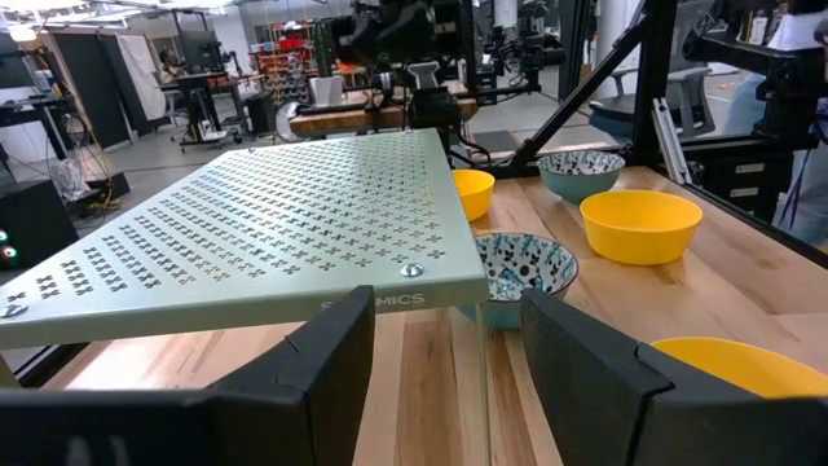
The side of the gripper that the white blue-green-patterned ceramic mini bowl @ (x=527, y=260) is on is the right.
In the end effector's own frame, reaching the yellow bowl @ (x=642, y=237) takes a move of 21.7cm right, 8.9cm down and 30.1cm forward.
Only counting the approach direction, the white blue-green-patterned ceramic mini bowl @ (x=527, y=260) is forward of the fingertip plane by 28.5cm.
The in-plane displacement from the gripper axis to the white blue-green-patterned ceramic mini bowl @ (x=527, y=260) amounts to 9.7cm right and 10.8cm down.
